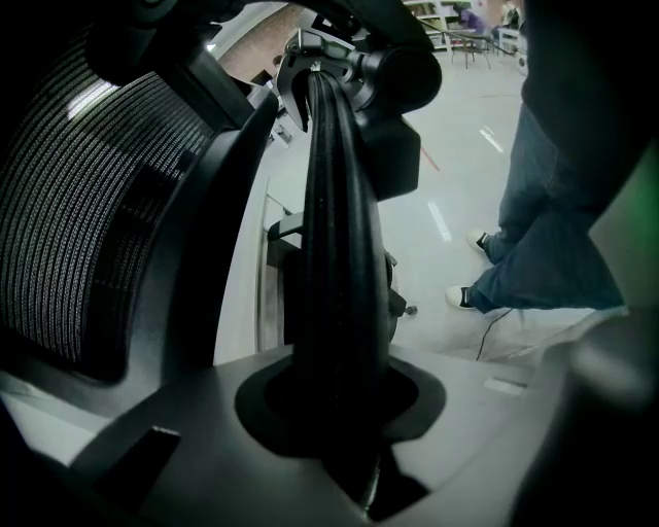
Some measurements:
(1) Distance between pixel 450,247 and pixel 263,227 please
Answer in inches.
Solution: Roughly 44.9 inches in a straight line.
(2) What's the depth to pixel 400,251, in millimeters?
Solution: The camera is 1055 millimeters from pixel 400,251.
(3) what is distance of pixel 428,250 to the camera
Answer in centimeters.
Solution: It's 96.0 centimeters away.
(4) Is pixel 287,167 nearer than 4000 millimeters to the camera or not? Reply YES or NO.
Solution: YES.
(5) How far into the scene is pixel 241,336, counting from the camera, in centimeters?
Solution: Maybe 51.2 centimeters.
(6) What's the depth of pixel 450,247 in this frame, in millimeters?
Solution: 893 millimeters or so.
